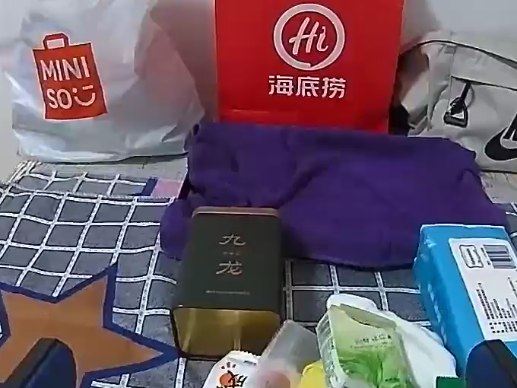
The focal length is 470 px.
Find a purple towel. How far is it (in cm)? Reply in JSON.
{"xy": [353, 198], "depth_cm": 53.3}
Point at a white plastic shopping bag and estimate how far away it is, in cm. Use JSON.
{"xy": [99, 84], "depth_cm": 48.5}
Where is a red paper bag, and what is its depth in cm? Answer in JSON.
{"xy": [307, 12], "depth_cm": 51.9}
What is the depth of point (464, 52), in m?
0.553
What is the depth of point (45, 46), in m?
0.459
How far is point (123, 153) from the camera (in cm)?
55.9
